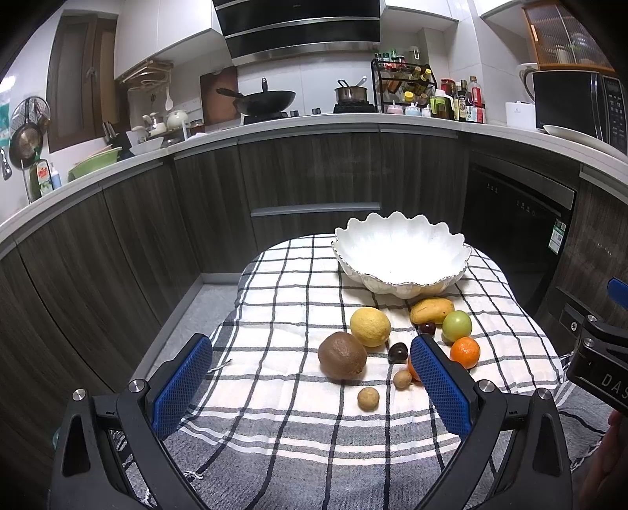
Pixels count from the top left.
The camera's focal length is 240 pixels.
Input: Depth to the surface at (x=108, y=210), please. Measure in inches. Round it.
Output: 25 in.
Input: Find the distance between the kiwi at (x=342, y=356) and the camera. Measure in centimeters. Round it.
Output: 27 cm.
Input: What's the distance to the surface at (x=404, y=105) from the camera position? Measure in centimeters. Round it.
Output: 100 cm.
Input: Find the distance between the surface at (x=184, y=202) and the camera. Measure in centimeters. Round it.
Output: 106 cm.
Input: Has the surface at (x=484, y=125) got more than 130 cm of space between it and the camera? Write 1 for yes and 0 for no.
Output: 0
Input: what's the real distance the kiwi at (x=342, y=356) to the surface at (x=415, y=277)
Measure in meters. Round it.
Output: 0.26 m.
